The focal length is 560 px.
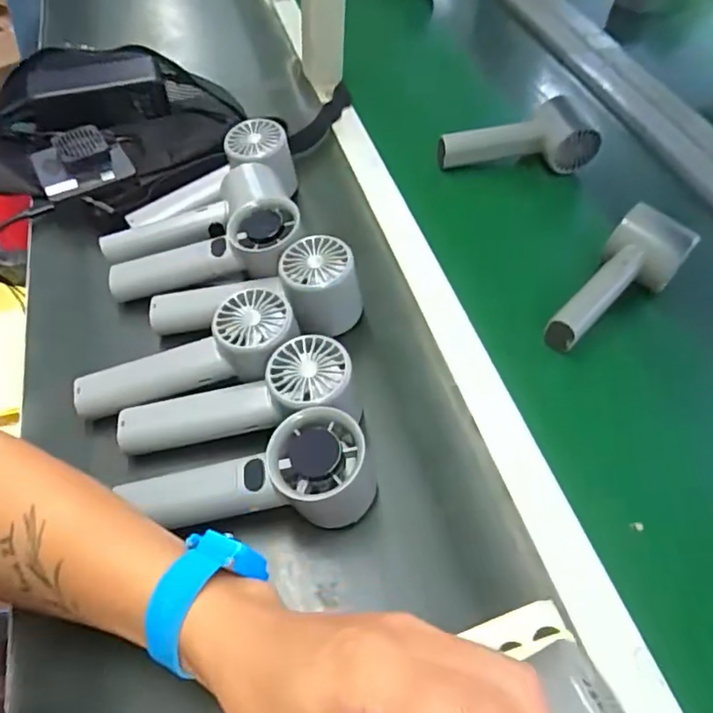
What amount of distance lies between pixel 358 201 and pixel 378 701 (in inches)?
17.24

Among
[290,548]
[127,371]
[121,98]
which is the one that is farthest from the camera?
[121,98]

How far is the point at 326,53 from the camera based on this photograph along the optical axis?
60.6cm

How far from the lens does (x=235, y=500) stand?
0.327 m

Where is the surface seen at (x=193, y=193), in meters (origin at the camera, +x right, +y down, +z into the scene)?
(-0.144, -0.144, 0.494)

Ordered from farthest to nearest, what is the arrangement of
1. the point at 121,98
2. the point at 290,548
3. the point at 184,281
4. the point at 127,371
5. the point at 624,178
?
the point at 624,178 → the point at 121,98 → the point at 184,281 → the point at 127,371 → the point at 290,548

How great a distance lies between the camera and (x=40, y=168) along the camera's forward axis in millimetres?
508

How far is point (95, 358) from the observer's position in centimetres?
44.1

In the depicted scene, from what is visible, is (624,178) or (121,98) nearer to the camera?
(121,98)

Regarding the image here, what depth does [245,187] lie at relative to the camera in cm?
47.4

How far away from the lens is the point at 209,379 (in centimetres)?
38.5

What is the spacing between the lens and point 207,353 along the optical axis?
15.38 inches

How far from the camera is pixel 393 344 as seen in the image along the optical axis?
0.438 meters

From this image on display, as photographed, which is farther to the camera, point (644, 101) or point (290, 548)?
point (644, 101)

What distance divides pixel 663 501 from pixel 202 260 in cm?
68.6

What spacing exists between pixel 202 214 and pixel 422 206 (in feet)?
1.233

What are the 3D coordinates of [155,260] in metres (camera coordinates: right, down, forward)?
(-0.161, -0.076, 0.448)

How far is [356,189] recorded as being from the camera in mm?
534

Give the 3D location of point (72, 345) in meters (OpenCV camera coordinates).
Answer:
(-0.229, -0.009, 0.452)

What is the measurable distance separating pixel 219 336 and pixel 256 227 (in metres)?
0.110

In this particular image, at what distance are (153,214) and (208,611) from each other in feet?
1.171

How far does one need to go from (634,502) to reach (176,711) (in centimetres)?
69.0

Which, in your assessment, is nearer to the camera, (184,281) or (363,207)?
(184,281)
